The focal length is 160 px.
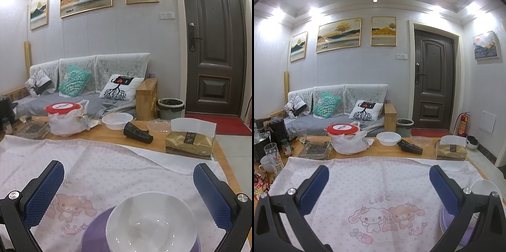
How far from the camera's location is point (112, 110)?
1298 millimetres

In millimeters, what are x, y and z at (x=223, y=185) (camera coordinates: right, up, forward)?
(58, -36, 76)

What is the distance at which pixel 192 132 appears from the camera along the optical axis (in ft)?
1.545

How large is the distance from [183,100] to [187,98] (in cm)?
21.4

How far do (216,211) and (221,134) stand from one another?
1.763m

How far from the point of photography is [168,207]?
0.211m

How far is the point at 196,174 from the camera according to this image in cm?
10.3

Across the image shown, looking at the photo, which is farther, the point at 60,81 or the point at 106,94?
the point at 60,81

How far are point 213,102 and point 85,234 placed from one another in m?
2.201

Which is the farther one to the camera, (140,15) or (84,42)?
(84,42)

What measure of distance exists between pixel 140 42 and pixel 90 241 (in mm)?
1887

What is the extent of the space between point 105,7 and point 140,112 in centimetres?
146.7

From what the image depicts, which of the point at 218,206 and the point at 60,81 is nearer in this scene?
the point at 218,206

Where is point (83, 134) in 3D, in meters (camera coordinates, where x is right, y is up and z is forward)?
(-0.190, -0.037, 0.681)

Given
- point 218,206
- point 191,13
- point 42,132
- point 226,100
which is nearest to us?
point 218,206

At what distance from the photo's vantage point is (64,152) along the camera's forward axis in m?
0.547

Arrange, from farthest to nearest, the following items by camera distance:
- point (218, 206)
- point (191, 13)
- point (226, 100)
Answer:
point (226, 100)
point (191, 13)
point (218, 206)

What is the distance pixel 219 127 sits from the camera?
165.1cm

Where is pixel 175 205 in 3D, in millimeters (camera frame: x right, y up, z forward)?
(73, -119, 203)

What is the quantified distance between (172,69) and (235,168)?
1288 mm

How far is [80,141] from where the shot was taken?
599mm

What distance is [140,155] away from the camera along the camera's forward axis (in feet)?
1.670

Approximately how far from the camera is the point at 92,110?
1.325 meters
